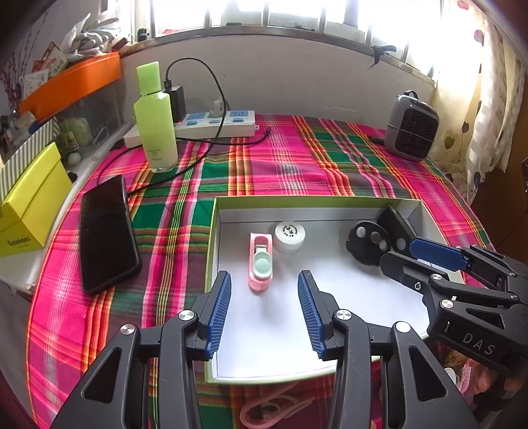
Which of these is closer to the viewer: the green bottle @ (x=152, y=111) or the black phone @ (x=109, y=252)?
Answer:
The black phone, I think.
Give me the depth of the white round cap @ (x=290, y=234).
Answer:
The depth is 17.3 cm.
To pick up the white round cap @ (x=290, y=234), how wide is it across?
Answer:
Roughly 2.6 cm.
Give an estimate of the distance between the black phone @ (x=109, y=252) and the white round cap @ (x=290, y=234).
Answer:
It's about 17.9 cm.
